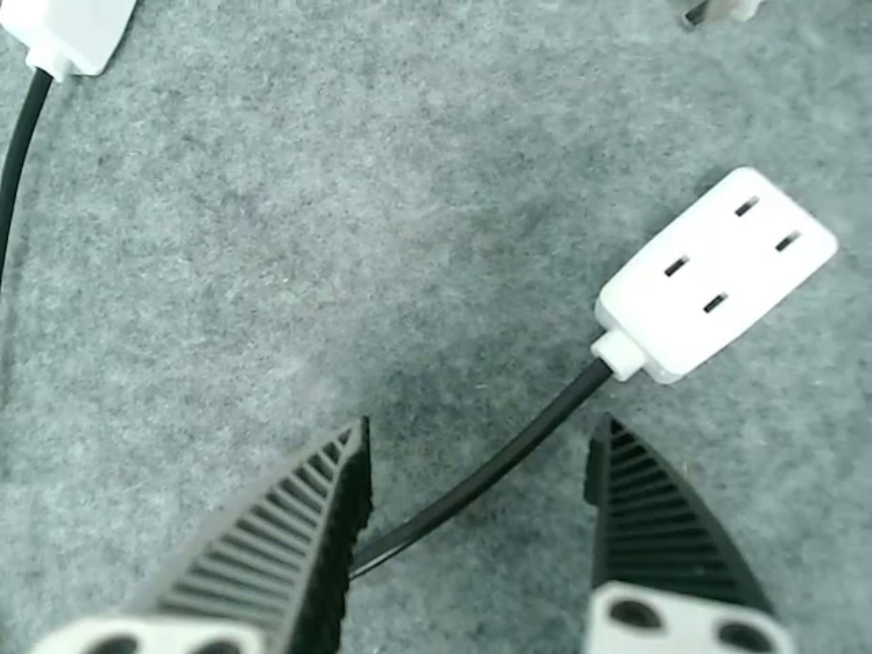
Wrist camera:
Operator: how big is the white outlet socket lengthwise
Reply in plain English.
Robot: In real life, the white outlet socket is about 49 millimetres long.
Operator: Can the hand, opened 60 millimetres, get around the white outlet socket?
Robot: yes
